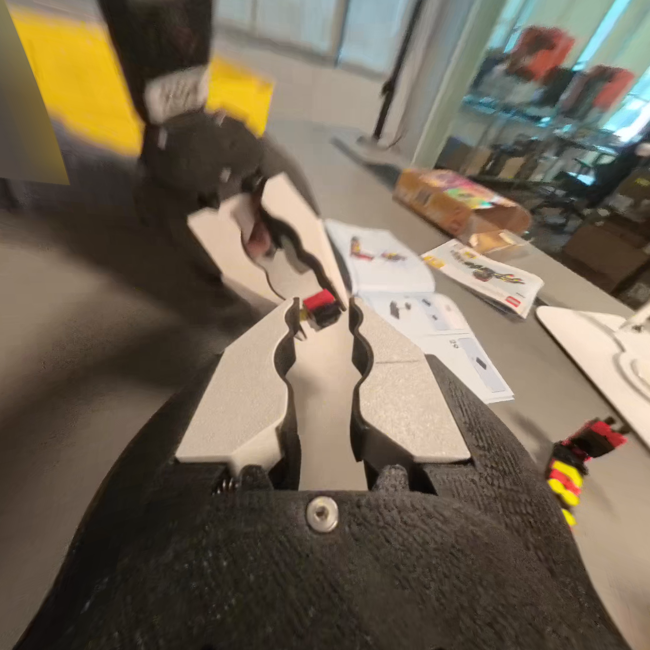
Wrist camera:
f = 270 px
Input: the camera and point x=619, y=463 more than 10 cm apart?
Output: yes
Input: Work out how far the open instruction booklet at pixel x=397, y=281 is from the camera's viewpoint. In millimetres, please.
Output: About 299 mm from the camera.
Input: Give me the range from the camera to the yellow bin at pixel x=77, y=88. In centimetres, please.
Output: Maybe 30.9 cm.
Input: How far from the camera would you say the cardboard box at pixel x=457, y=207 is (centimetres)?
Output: That's 41.4 cm.
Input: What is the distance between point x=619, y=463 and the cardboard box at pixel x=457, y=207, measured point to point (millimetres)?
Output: I get 352 mm.
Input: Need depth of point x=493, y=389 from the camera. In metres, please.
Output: Somewhere near 0.230 m.
